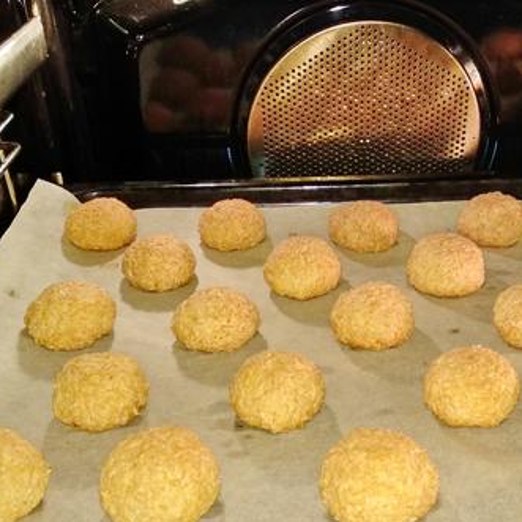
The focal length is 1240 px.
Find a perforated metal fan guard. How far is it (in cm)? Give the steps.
Location: (365, 106)
Edges: (249, 114), (477, 98)
Apparent size = √((477 - 249)² + (114 - 98)²) = 229 px
Real size ≈ 13.8 cm
Depth = focal length · real size / apparent size = 1240 · 13.8 / 229 = 74.7 cm
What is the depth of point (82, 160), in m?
0.776
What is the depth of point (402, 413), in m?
0.635
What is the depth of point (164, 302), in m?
0.719
